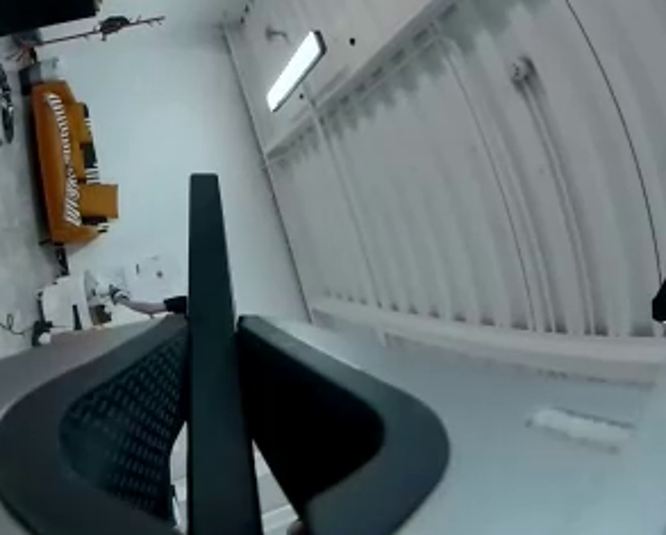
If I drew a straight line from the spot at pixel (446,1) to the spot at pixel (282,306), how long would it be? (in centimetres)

I get 347.0 centimetres.

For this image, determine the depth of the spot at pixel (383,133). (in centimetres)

I'd estimate 241.7 centimetres.

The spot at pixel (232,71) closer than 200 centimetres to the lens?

no

